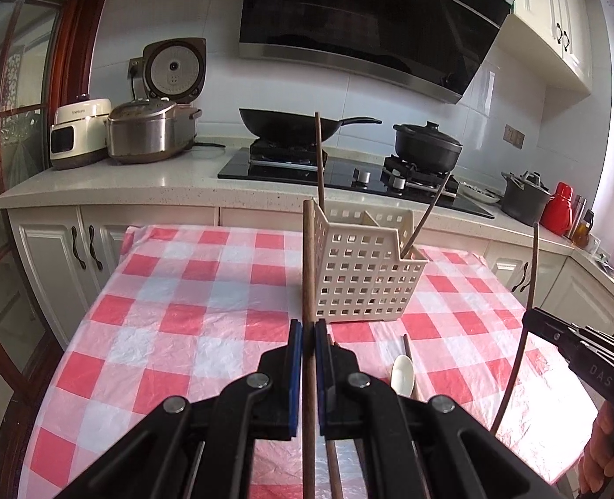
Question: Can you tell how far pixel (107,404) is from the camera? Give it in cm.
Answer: It's roughly 18.8 cm from the lens.

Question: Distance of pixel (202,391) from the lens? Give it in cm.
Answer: Maybe 23.7 cm.

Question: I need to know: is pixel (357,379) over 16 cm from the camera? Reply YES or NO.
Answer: NO

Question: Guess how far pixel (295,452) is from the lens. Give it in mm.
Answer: I'd estimate 195 mm.

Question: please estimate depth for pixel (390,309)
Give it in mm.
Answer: Estimated at 365 mm.

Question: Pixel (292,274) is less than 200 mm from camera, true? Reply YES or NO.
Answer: NO

